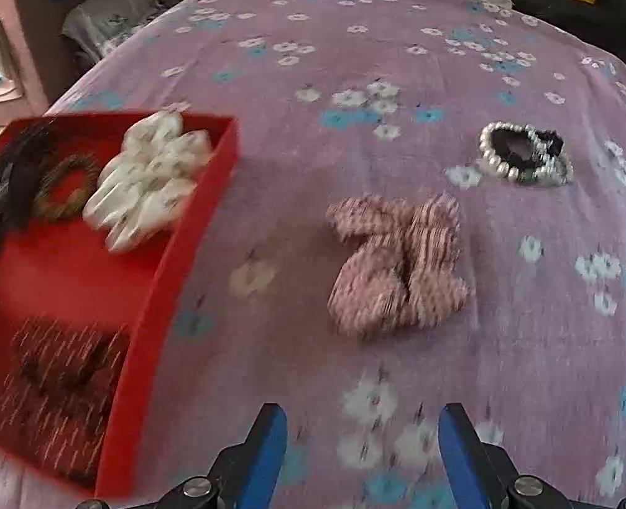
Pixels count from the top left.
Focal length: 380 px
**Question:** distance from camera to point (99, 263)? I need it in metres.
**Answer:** approx. 0.215 m

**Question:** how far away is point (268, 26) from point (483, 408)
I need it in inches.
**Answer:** approx. 17.4 in

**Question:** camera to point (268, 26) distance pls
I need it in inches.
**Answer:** approx. 15.5 in

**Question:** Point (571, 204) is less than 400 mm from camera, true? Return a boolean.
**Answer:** true

